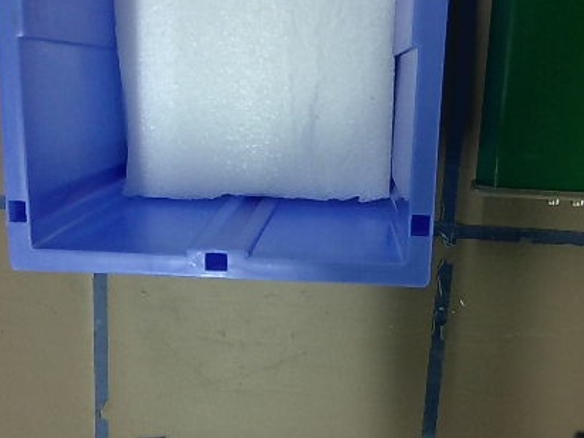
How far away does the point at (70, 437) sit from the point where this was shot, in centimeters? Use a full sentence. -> The camera sees the point at (70, 437) at a depth of 49.6 cm.
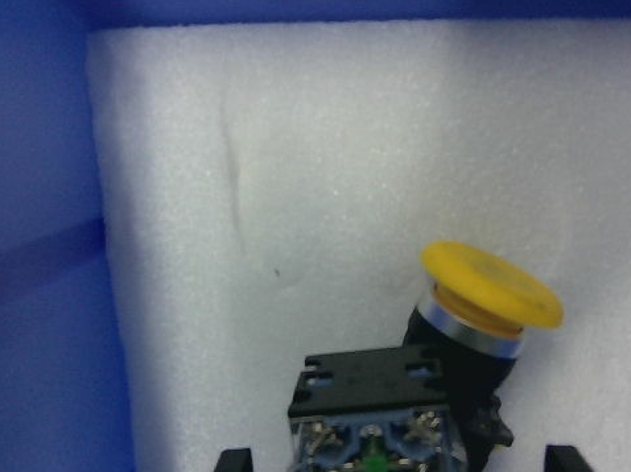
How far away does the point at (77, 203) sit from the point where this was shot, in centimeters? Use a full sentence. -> The camera sees the point at (77, 203) at a depth of 16.8 cm.
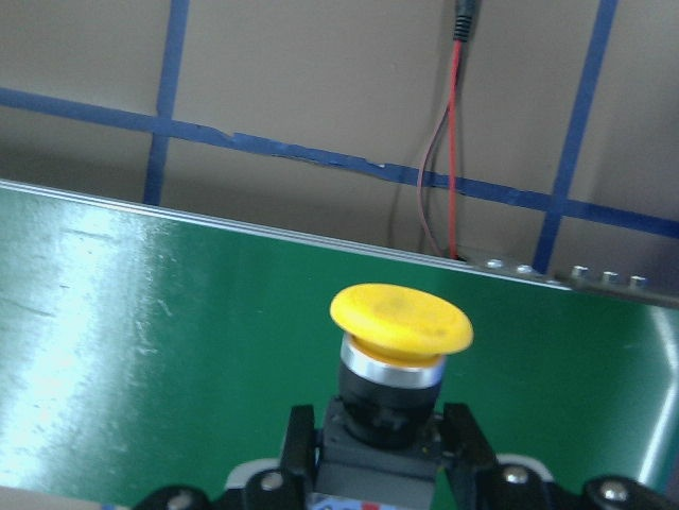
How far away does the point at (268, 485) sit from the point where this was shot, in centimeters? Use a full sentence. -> The camera sees the point at (268, 485) at a depth of 11.0 cm.
